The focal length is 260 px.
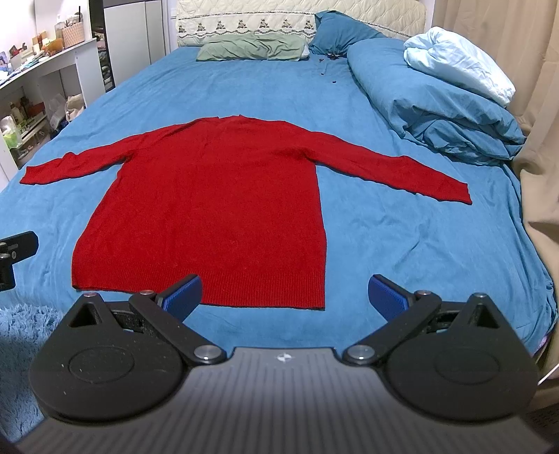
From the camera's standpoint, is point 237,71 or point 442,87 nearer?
point 442,87

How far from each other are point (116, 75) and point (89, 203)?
3.993 ft

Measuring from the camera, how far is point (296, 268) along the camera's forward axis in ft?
1.228

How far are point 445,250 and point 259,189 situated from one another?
366 mm

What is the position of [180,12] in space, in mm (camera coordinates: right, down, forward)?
(-737, -1516, 1316)

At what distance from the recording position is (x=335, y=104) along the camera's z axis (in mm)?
781

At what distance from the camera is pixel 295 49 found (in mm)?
1186

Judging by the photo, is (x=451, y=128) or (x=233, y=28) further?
(x=233, y=28)

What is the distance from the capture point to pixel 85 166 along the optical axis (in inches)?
21.00

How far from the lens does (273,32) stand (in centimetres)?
139.5

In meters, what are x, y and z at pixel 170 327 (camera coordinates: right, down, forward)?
(-0.033, 0.032, 0.068)

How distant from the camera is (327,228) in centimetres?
42.7

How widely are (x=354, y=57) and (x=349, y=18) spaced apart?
0.597 meters

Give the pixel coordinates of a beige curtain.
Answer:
[538,147]

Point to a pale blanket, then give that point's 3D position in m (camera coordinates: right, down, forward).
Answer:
[458,63], at (0.489, -0.441, 0.496)

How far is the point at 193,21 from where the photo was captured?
1365 mm

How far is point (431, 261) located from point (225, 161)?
0.454 m

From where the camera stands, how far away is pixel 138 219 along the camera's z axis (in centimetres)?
42.6

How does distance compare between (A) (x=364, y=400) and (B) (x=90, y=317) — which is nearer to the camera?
(A) (x=364, y=400)
